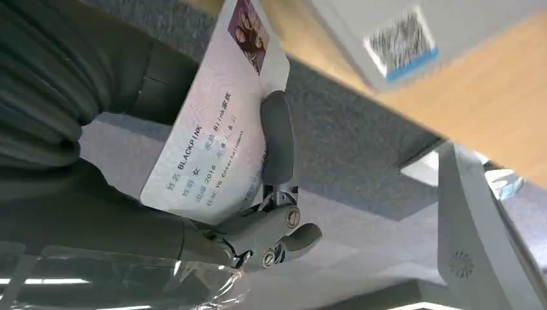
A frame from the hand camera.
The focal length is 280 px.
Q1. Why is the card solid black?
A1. The card isn't black; it is pale with dark printed text and a small picture.

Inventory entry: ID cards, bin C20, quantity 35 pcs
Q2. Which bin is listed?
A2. Bin C20

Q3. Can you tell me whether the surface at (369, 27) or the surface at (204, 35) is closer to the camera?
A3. the surface at (369, 27)

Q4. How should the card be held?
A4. Gently by its edge, without bending it.

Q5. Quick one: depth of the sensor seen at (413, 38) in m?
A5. 0.109 m

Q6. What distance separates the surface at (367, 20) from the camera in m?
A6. 0.104 m

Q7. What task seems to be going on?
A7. A gripper seems to be picking up or moving a printed card.

